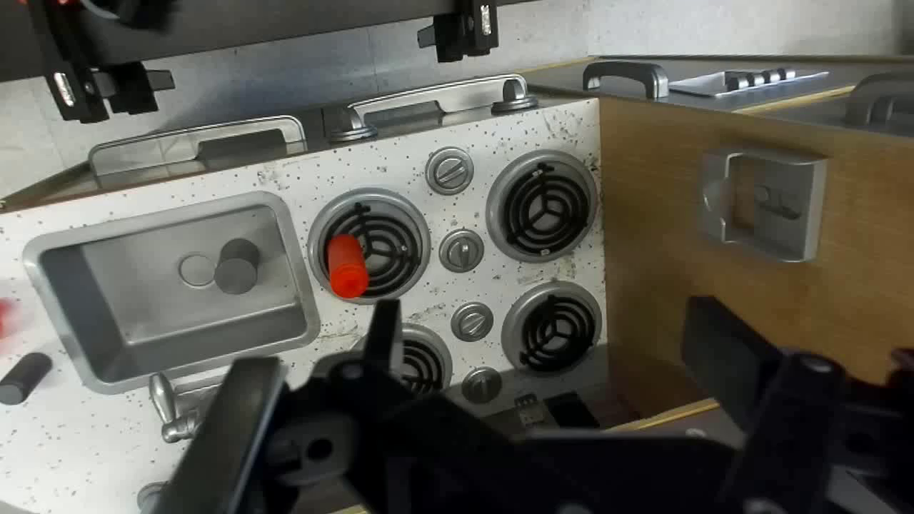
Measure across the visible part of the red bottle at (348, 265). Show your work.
Physical size ≈ 3.4 cm
Opposite edges: (328, 270), (365, 262)
Size in pixels = √((365 - 328)² + (270 - 262)²) = 38 px
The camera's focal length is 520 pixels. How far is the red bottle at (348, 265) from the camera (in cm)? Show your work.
Distance from the camera = focal length × physical size / size in pixels = 520 × 3.4 / 38 = 46.5 cm
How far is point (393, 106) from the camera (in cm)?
61.8
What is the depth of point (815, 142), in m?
0.337
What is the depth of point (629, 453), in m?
0.085
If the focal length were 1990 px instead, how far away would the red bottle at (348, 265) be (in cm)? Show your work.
Distance from the camera = focal length × physical size / size in pixels = 1990 × 3.4 / 38 = 178.1 cm
